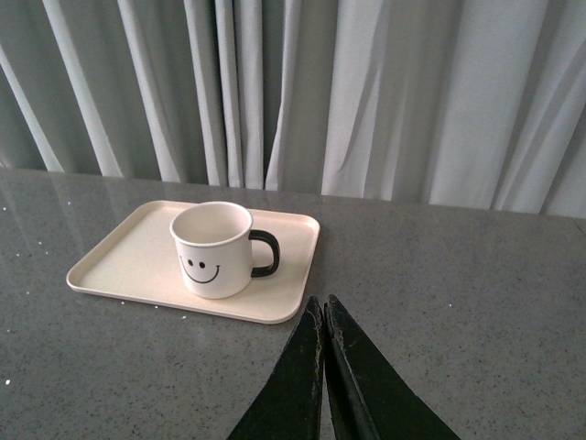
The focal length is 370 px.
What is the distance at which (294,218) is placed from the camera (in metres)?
0.58

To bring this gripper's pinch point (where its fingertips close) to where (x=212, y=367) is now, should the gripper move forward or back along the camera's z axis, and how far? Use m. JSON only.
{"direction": "forward", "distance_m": 0.260}

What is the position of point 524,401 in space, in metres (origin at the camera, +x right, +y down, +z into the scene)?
(0.211, 0.161, 0.330)

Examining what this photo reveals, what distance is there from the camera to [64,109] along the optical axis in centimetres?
70.8

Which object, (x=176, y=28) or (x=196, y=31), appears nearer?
(x=196, y=31)

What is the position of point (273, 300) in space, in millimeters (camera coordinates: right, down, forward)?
(-24, 91, 437)

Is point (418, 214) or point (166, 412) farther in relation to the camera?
point (418, 214)

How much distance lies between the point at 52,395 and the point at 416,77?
58.3 centimetres

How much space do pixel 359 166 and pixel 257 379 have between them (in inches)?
15.28

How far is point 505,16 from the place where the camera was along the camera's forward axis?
44.8cm

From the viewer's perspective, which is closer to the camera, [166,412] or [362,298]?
[166,412]

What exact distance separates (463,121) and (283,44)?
0.958ft

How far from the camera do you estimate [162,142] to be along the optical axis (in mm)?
668

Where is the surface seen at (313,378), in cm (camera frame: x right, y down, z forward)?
(0.4, 2.9, 6.8)

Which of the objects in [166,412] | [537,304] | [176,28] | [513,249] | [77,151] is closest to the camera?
[166,412]

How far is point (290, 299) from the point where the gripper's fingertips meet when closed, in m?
0.34

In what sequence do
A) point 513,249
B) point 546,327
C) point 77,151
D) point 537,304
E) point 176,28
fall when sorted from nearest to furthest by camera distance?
point 546,327, point 537,304, point 513,249, point 176,28, point 77,151

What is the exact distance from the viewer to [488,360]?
1.198 ft

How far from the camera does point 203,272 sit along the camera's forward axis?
0.41m

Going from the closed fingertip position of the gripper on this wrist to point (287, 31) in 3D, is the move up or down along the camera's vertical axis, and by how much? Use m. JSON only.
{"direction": "up", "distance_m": 0.297}

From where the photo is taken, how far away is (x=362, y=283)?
46.3 cm

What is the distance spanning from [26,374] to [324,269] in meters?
0.34

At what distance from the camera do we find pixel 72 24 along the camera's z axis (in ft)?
1.89

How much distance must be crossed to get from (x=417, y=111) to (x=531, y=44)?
0.525ft

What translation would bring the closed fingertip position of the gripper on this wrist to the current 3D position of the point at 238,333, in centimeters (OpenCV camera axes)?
(-6.7, 9.6, 29.6)

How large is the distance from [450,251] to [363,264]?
13.3cm

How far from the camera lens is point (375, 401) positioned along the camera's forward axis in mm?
63
